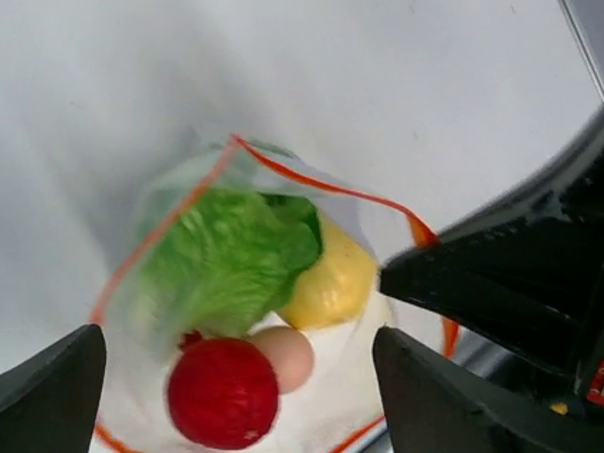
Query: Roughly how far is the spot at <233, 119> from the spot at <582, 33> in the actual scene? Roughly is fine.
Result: 17 in.
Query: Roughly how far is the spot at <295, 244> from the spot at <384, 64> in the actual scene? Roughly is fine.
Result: 11 in.
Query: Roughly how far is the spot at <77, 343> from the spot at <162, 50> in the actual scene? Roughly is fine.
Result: 15 in.
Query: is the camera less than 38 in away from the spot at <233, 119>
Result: Yes.
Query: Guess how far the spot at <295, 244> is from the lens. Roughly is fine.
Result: 12 in.
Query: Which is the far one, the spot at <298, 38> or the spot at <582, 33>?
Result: The spot at <582, 33>.
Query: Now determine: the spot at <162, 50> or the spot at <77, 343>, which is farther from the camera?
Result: The spot at <162, 50>.
